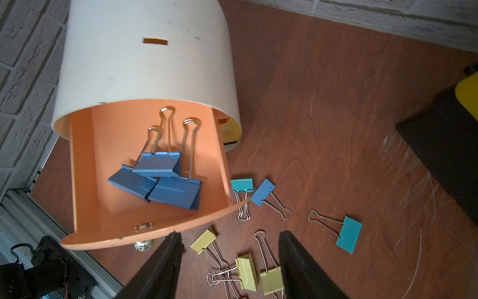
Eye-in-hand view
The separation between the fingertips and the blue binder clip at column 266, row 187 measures 250 mm.
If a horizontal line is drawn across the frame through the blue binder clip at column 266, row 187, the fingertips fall below it.
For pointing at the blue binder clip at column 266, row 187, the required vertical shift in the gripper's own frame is down.
